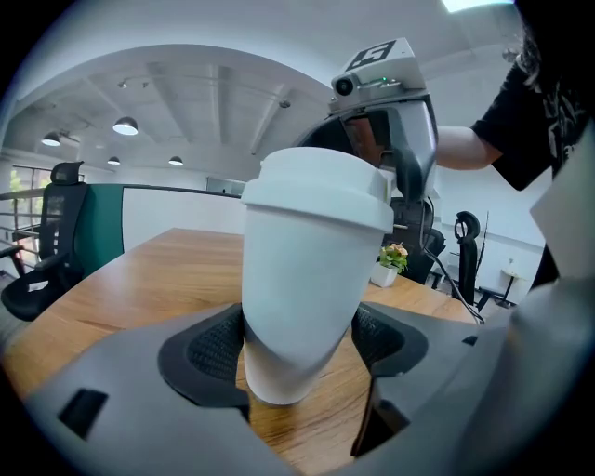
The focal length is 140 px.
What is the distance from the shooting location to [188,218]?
71.5cm

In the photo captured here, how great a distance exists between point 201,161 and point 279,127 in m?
3.44

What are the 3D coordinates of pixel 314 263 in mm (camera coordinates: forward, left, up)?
(53, -6, -10)

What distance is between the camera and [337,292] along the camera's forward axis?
5.8cm

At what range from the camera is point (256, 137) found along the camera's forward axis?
449.0cm

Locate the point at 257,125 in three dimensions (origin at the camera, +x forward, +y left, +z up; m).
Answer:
(3.837, 1.328, 3.719)

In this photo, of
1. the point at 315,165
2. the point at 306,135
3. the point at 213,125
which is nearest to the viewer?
the point at 315,165

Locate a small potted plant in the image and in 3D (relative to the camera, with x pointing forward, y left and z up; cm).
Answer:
[390,263], at (40.5, -30.1, -8.6)

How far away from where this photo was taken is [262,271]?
60mm

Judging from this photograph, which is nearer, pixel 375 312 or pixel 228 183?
pixel 375 312

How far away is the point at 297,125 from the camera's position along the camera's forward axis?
11.808ft

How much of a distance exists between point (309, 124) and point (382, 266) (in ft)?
14.90

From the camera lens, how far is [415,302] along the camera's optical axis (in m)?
0.32

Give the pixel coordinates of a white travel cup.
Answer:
(307,298)

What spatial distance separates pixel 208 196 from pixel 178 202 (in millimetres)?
184

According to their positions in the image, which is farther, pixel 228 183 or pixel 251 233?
pixel 228 183

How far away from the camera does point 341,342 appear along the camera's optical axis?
0.18 metres

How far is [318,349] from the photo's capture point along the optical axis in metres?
0.07

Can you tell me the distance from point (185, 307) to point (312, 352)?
9.34 inches
